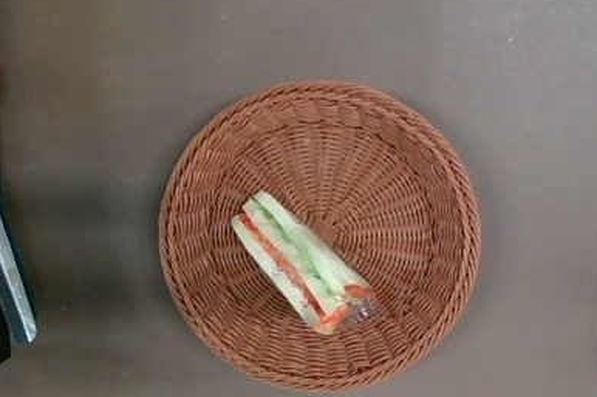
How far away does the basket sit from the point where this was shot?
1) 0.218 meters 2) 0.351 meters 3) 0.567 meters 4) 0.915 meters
3
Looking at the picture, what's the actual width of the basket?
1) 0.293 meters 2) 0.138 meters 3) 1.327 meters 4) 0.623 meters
1
